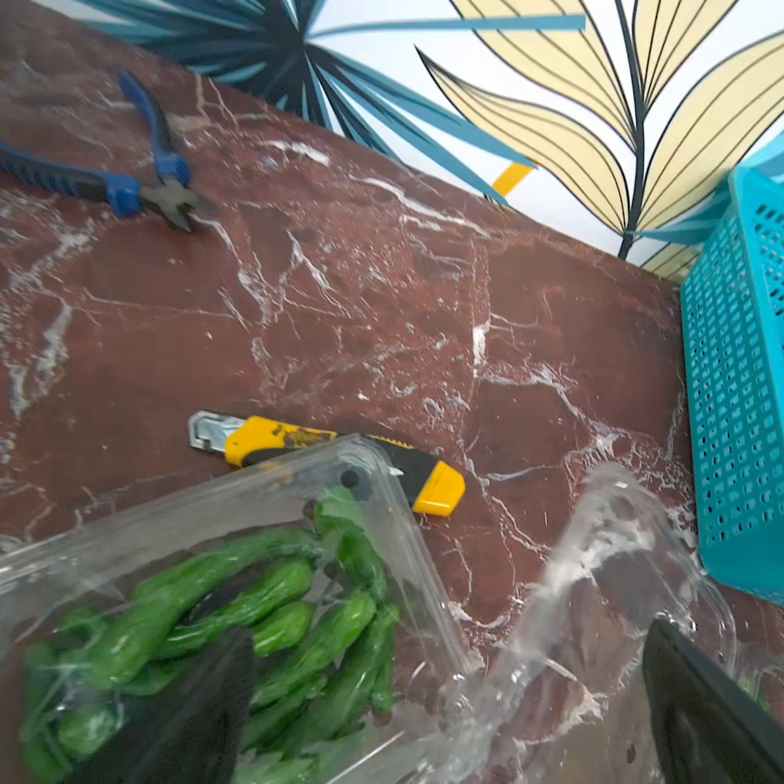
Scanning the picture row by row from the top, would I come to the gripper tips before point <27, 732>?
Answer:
yes
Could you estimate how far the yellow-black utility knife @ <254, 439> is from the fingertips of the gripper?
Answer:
18.2 centimetres
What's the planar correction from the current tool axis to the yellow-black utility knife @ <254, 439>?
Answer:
10.6 centimetres to the left, then 4.3 centimetres down
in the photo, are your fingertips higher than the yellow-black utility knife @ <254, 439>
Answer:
no
